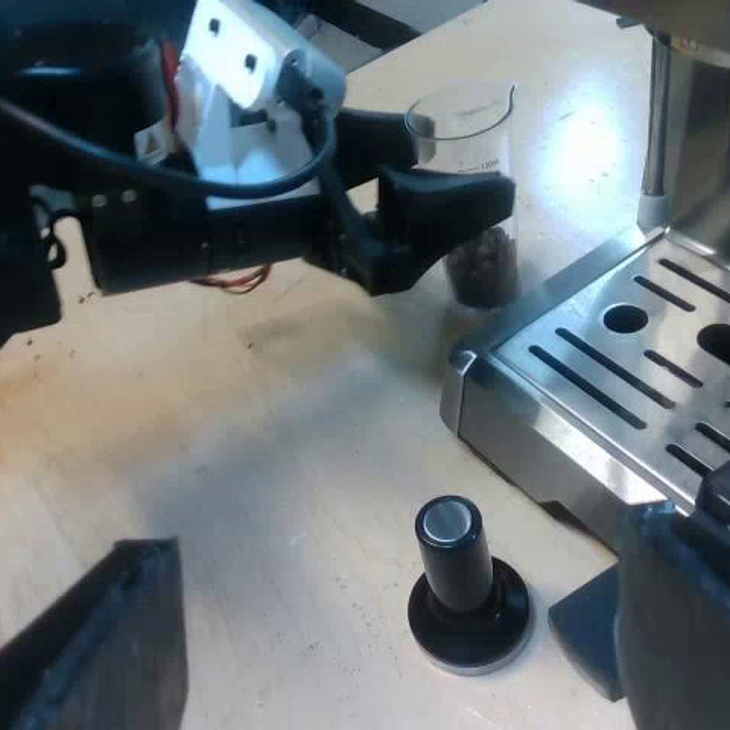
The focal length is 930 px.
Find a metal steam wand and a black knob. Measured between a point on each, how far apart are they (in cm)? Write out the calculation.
Metal steam wand: at (654, 122), depth ≈ 38.8 cm
Black knob: at (464, 586), depth ≈ 34.9 cm
Gap in the image plane ≈ 20.2 cm
Depth gap = 38.8 − 34.9 = 3.9 cm
Straight-line distance = √(gap in the image plane² + depth gap²) = √(20.2² + 3.9²) = 20.6 cm
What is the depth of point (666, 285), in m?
0.42
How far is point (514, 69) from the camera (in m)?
0.70
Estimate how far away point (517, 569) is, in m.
0.40
